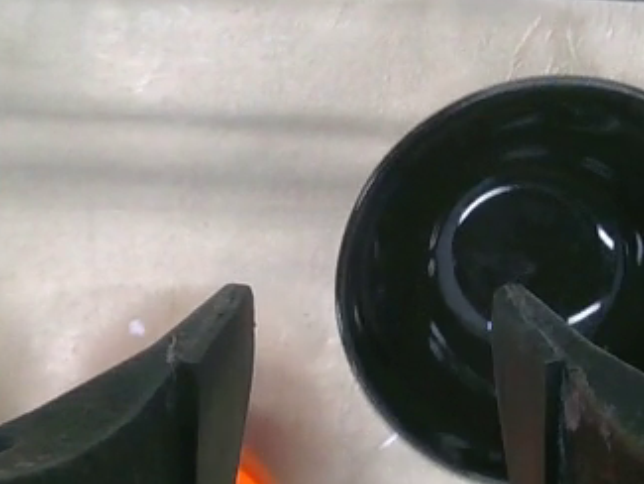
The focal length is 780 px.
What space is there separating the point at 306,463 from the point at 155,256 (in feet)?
0.295

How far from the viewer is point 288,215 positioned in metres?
0.262

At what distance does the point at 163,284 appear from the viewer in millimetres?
271

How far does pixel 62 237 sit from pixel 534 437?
0.202 metres

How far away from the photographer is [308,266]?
0.868 feet

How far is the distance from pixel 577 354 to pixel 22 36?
218 millimetres

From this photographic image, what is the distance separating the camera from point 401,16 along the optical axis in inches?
9.62

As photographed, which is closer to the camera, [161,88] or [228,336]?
[228,336]

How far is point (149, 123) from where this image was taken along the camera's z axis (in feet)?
0.851

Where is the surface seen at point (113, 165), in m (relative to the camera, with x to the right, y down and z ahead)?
(-0.069, -0.025, 0.264)

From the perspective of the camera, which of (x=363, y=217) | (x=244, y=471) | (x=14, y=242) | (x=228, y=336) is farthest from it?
(x=14, y=242)

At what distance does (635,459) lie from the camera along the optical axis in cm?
6.8

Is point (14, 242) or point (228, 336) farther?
point (14, 242)

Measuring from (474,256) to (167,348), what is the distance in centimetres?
15.0

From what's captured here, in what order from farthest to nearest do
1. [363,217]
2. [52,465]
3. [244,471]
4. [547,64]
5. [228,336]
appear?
1. [547,64]
2. [244,471]
3. [363,217]
4. [228,336]
5. [52,465]

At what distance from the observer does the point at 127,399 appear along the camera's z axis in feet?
0.306

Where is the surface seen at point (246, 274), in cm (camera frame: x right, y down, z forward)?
(-2.5, 1.1, 26.7)

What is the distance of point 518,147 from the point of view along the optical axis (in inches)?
8.75

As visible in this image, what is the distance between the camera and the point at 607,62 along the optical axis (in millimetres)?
241

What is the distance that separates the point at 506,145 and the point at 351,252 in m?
0.061

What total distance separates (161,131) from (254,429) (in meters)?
0.108

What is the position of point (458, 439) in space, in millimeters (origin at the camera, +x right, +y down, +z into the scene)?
(37, 53, 208)
